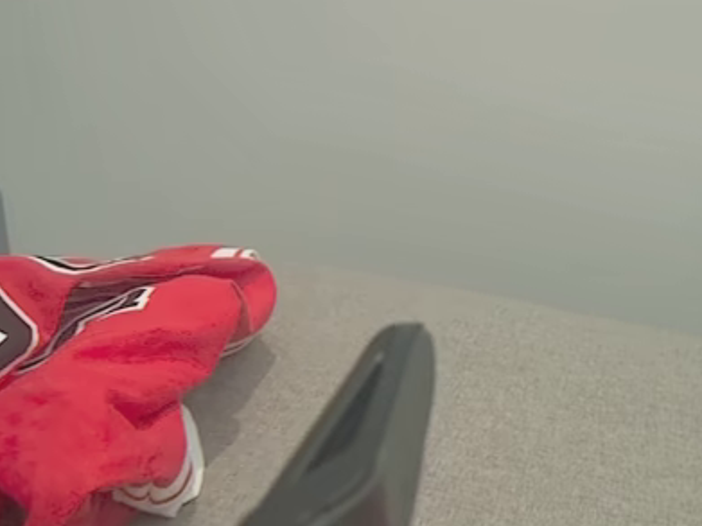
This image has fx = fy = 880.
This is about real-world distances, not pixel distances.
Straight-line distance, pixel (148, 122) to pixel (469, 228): 11.3 inches.
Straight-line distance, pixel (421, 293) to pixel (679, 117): 12.6 inches.
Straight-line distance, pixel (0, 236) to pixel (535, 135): 20.1 inches.
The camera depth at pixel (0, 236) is 37.0 inches.
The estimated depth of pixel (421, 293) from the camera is 19.2 inches.
